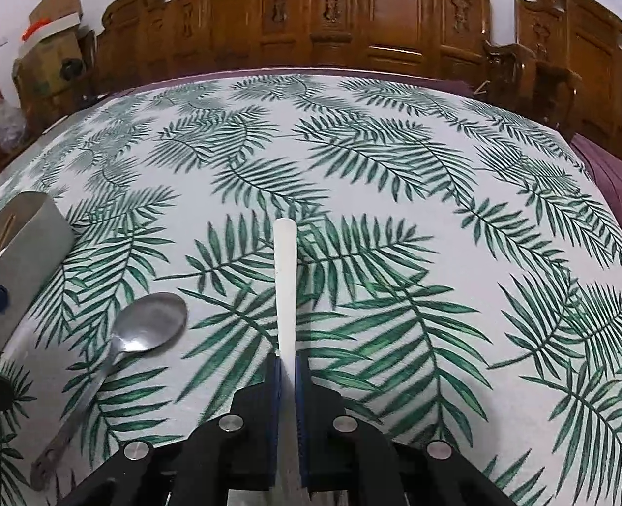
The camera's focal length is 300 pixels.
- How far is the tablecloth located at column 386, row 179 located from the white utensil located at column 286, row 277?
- ~15.0cm
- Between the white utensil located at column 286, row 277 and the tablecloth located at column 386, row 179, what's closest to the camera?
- the white utensil
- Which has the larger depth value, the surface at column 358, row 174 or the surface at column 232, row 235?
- the surface at column 358, row 174
